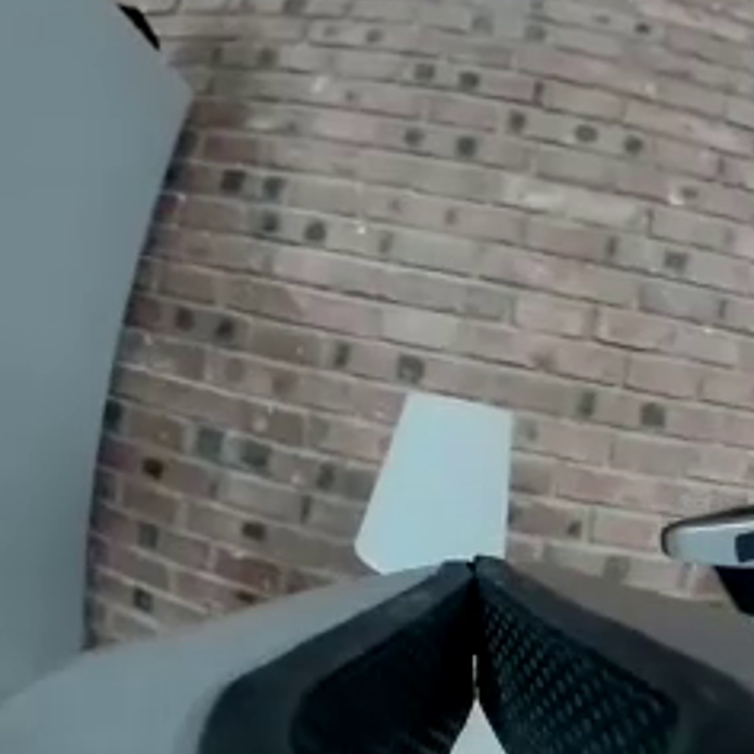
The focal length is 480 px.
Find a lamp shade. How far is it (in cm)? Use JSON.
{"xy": [439, 484], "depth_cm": 44.3}
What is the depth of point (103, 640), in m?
0.65
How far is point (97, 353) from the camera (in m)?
0.59
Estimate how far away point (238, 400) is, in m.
0.69
